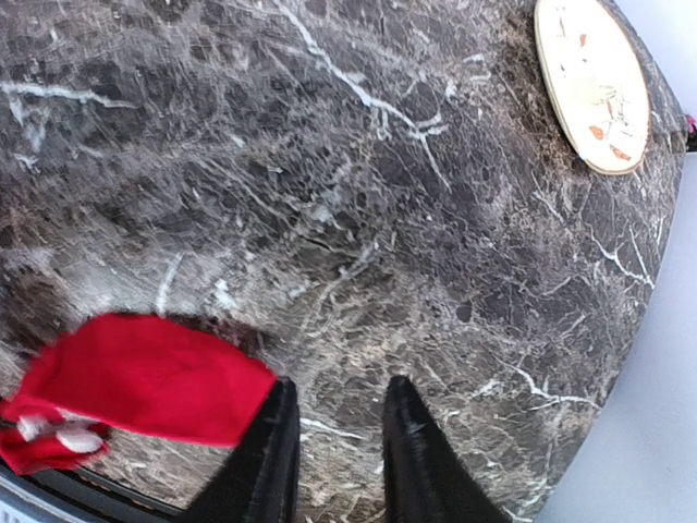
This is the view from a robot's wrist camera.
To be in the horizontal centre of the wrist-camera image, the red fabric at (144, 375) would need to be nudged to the right.
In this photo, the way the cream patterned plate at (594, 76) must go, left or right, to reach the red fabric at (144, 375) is left.
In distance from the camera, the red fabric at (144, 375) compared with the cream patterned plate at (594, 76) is closer.
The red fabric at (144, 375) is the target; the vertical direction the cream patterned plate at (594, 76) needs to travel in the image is down.
